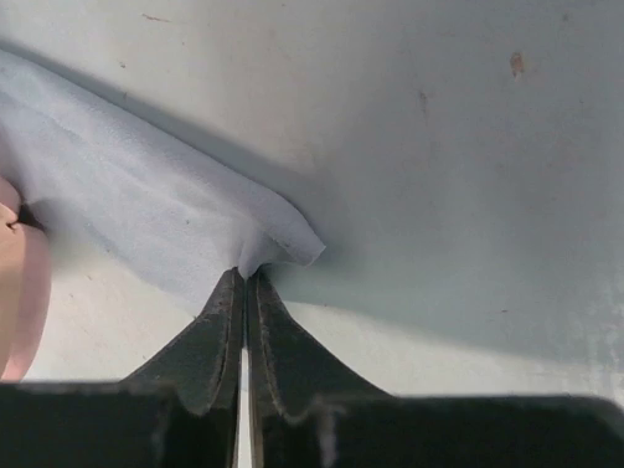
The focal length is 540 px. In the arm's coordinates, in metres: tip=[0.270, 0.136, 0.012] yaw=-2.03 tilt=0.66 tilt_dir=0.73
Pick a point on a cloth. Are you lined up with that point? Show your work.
Cloth: pixel (120, 184)
Going straight down, the gripper lands at: (252, 275)
Gap right in the picture ≈ -0.047 m
Gap up in the picture ≈ 0.014 m
Picture right, in the arm's axes = (cos(yaw), sin(yaw)) = (cos(-2.03), sin(-2.03)) = (-0.443, -0.896)
Picture up, in the arm's axes = (-sin(yaw), cos(yaw)) = (0.896, -0.443)
Move = gap right × picture right + gap up × picture up = -0.047 × (-0.443, -0.896) + 0.014 × (0.896, -0.443) = (0.033, 0.036) m
Goal = tip + move = (0.270, 0.136) + (0.033, 0.036) = (0.303, 0.172) m
Length of the move = √(0.033² + 0.036²) = 0.049 m
Lined up (within 0.02 m)? 0.049 ≥ 0.02, so no
